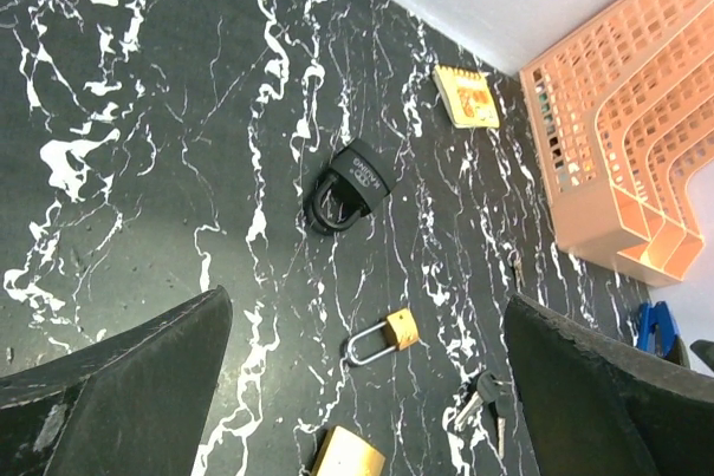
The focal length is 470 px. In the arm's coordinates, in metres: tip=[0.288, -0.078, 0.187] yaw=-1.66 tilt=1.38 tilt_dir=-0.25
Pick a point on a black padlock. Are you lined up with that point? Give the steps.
Black padlock: at (358, 178)
Going straight down, the gripper lands at: (175, 372)
Gap right in the image ≈ 0.111 m
Gap up in the image ≈ 0.170 m
Image right, in the arm's axes = (cos(yaw), sin(yaw)) = (cos(-1.66), sin(-1.66)) = (-0.089, -0.996)
Image up, in the arm's axes = (-sin(yaw), cos(yaw)) = (0.996, -0.089)
Move = gap right × image right + gap up × image up = 0.111 × (-0.089, -0.996) + 0.170 × (0.996, -0.089) = (0.159, -0.126) m
Goal = tip + move = (0.288, -0.078) + (0.159, -0.126) = (0.447, -0.204) m
Distance to move = √(0.159² + (-0.126)²) = 0.203 m
Lined up (within 0.02 m)? 0.203 ≥ 0.02, so no
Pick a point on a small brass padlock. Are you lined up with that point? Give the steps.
Small brass padlock: at (348, 468)
Going straight down, the gripper lands at: (175, 372)
Gap right in the image ≈ 0.116 m
Gap up in the image ≈ -0.051 m
Image right, in the arm's axes = (cos(yaw), sin(yaw)) = (cos(-1.66), sin(-1.66)) = (-0.089, -0.996)
Image up, in the arm's axes = (-sin(yaw), cos(yaw)) = (0.996, -0.089)
Move = gap right × image right + gap up × image up = 0.116 × (-0.089, -0.996) + (-0.051) × (0.996, -0.089) = (-0.061, -0.111) m
Goal = tip + move = (0.288, -0.078) + (-0.061, -0.111) = (0.227, -0.189) m
Distance to move = √((-0.061)² + (-0.111)²) = 0.127 m
Lined up (within 0.02 m)? 0.127 ≥ 0.02, so no
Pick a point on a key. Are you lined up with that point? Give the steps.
Key: at (487, 384)
Going straight down, the gripper lands at: (175, 372)
Gap right in the image ≈ 0.274 m
Gap up in the image ≈ 0.020 m, ignoring height (the point only appears below the landing spot because of the viewpoint)
Image right, in the arm's axes = (cos(yaw), sin(yaw)) = (cos(-1.66), sin(-1.66)) = (-0.089, -0.996)
Image up, in the arm's axes = (-sin(yaw), cos(yaw)) = (0.996, -0.089)
Move = gap right × image right + gap up × image up = 0.274 × (-0.089, -0.996) + 0.020 × (0.996, -0.089) = (-0.004, -0.275) m
Goal = tip + move = (0.288, -0.078) + (-0.004, -0.275) = (0.284, -0.353) m
Distance to move = √((-0.004)² + (-0.275)²) = 0.275 m
Lined up (within 0.02 m)? 0.275 ≥ 0.02, so no
